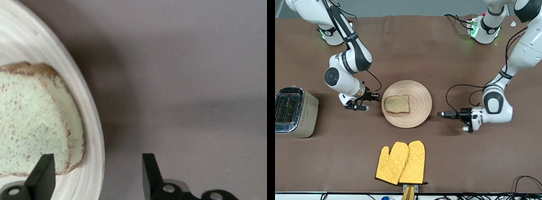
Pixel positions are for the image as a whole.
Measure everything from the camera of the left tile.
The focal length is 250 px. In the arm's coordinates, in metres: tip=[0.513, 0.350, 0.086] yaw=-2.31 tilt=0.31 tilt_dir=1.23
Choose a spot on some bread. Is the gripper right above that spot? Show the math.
Bread: pixel (11, 118)
Spot straight below the gripper: (126, 116)
Gap right in the image ~ -0.089 m
Gap up in the image ~ 0.010 m
Image right, in the arm's axes = (cos(yaw), sin(yaw)) = (cos(-2.31), sin(-2.31)) = (-0.674, -0.739)
Image up, in the arm's axes = (-sin(yaw), cos(yaw)) = (0.739, -0.674)
Move = gap right * image right + gap up * image up = -0.089 * (-0.674, -0.739) + 0.010 * (0.739, -0.674) = (0.067, 0.059) m
Goal = tip + move = (0.513, 0.350) + (0.067, 0.059) = (0.580, 0.409) m
Length of the move = sqrt(0.067**2 + 0.059**2) = 0.089 m
Lined up (within 0.02 m)? 0.089 >= 0.02, so no
